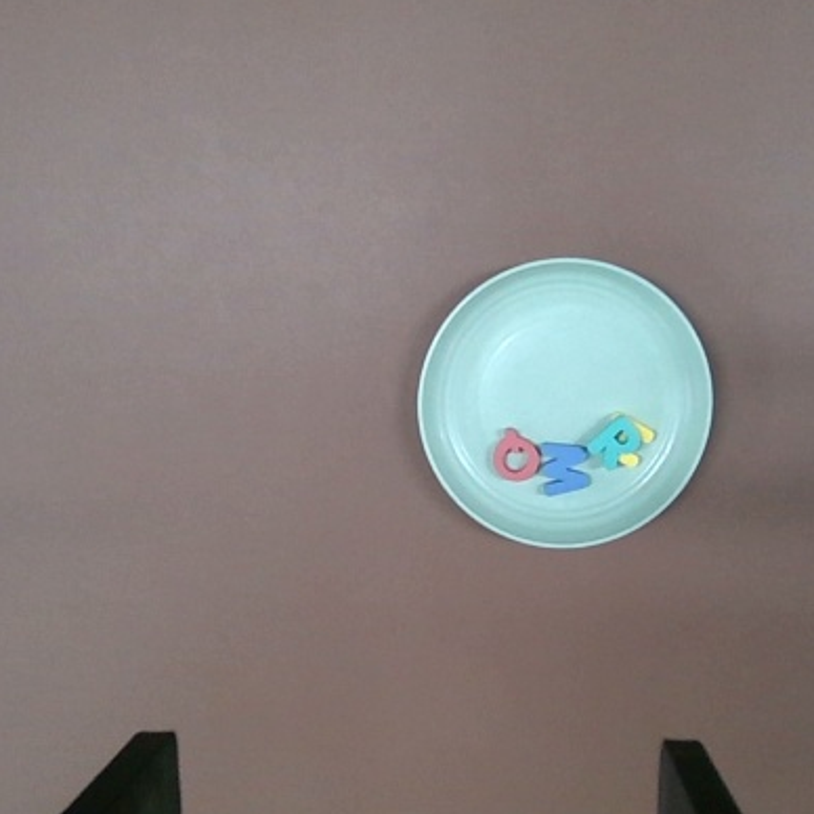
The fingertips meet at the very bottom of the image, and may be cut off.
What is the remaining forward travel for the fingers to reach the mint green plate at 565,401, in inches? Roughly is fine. ~17 inches
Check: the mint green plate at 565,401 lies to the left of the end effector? no
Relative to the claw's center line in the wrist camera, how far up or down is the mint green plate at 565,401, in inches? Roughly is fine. up 3 inches
